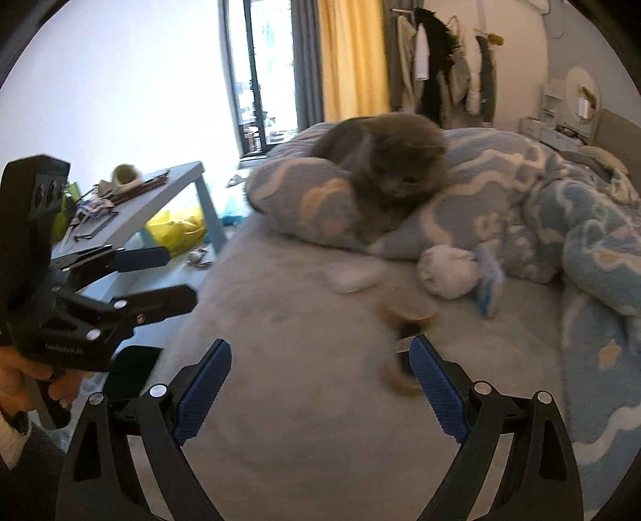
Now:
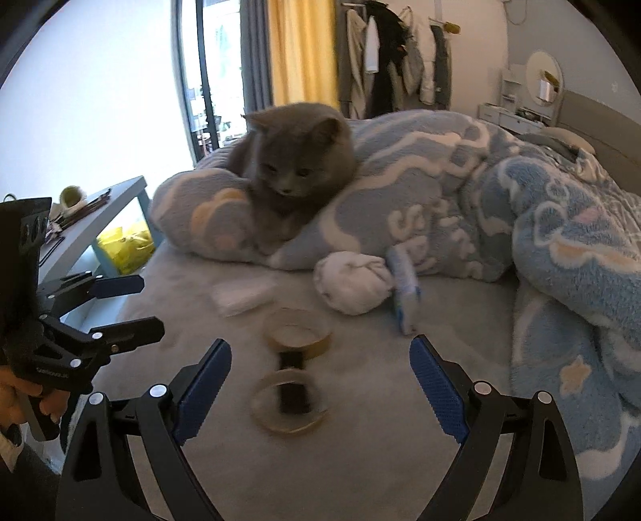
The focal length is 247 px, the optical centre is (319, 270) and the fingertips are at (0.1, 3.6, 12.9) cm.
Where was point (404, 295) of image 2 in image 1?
[494, 283]
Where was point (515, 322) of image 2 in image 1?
[562, 316]
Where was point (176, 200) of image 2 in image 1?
[287, 181]
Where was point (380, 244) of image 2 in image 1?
[468, 242]
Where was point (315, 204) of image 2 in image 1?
[410, 202]
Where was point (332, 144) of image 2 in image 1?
[437, 158]
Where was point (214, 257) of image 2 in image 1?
[314, 240]
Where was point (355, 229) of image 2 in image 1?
[449, 227]
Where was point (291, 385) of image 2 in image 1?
[407, 353]
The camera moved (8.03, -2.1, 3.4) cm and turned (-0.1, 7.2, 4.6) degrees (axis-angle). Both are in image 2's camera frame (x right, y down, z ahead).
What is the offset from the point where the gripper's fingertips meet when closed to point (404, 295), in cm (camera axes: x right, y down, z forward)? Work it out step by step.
Same point in image 1: (494, 283)
Lens distortion: too large to triangulate
Depth by eye ≈ 18.3 cm
Right of the camera ≈ 6.6 cm
Down from the camera ≈ 1.9 cm
Offset = (right, down, depth) − fingertips = (6.6, 1.9, 18.3) − (0.1, 3.6, 12.9) = (6.5, -1.7, 5.4) cm
Between the fingers? no
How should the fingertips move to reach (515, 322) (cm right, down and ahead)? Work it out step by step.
Same point in image 1: (562, 316)
Lens distortion: too large to triangulate
Depth by eye ≈ 19.8 cm
Right of the camera ≈ 20.9 cm
Down from the camera ≈ 5.6 cm
Offset = (right, down, depth) − fingertips = (20.9, 5.6, 19.8) − (0.1, 3.6, 12.9) = (20.8, 2.0, 6.9) cm
Between the fingers? no
